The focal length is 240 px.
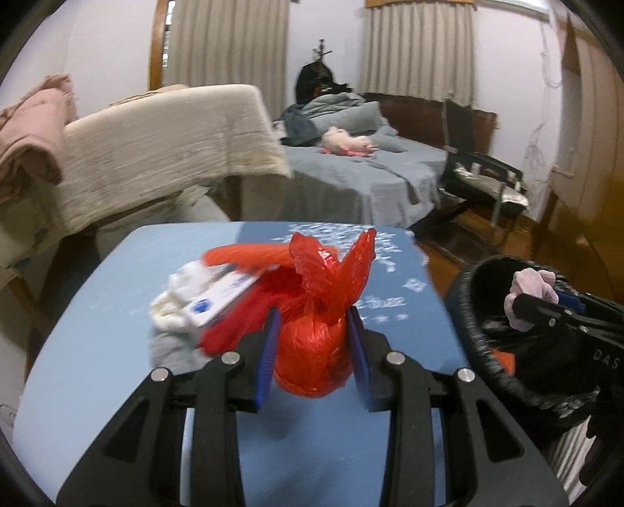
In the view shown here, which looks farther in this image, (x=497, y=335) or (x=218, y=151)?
(x=218, y=151)

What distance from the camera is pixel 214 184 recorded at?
199.9 cm

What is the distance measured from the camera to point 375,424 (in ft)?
0.545

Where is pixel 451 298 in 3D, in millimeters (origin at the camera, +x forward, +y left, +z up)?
(292, -191, -59)

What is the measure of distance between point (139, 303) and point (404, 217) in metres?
1.128

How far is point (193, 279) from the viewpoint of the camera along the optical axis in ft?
0.710

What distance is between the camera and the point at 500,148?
1.739 m

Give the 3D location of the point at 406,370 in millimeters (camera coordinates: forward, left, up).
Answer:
(67, -30, -37)

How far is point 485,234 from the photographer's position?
160.4cm

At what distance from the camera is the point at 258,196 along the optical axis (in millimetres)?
702

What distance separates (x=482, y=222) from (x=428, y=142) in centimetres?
112.8

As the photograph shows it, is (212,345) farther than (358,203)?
No

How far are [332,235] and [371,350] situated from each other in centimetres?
34.6

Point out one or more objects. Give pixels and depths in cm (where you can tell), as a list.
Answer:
- pink cloth [530, 291]
- knotted red plastic bag [312, 351]: 10.1 cm
- draped chair [163, 155]: 48.0 cm
- black chair [479, 175]
- bin [484, 343]: 20.7 cm
- blue table [97, 351]

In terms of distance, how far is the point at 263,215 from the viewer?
2.428 ft

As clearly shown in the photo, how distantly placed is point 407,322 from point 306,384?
0.198m

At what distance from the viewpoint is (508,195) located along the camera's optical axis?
0.944 meters

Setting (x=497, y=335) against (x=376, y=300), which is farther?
(x=497, y=335)
